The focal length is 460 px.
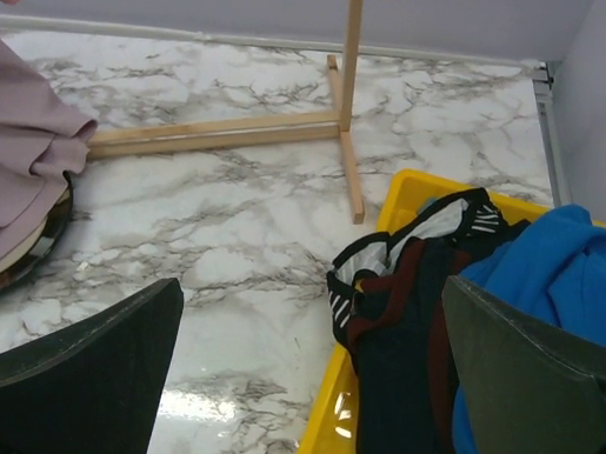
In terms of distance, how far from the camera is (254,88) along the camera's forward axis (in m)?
0.66

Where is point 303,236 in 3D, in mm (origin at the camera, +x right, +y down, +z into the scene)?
(0, 12, 537)

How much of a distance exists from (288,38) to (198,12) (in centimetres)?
14.4

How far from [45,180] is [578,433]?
23.88 inches

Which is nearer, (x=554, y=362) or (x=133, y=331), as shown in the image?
(x=554, y=362)

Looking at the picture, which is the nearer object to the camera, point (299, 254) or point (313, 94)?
point (299, 254)

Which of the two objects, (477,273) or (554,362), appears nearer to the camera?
(554,362)

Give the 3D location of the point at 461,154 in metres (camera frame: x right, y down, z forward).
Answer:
(0.207, -0.094, 0.590)

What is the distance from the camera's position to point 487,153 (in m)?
0.59

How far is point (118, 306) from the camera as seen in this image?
11.9 centimetres

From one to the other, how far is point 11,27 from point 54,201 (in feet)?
1.27

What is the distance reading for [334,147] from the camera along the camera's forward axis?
60.2cm

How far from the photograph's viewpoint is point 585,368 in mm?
71

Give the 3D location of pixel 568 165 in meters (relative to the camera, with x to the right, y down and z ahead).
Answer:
(0.369, -0.086, 0.617)

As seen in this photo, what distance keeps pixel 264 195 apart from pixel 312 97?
0.582ft

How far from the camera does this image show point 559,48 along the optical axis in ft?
2.18

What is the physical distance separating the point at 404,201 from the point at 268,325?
0.660 feet

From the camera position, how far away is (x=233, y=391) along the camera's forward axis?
1.490 ft

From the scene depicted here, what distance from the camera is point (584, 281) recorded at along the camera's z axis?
0.34 metres

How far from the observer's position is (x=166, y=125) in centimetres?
63.2

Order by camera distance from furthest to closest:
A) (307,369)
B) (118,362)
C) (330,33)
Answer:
1. (330,33)
2. (307,369)
3. (118,362)

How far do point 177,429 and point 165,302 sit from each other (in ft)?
1.17

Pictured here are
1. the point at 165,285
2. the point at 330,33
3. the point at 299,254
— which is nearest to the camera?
the point at 165,285
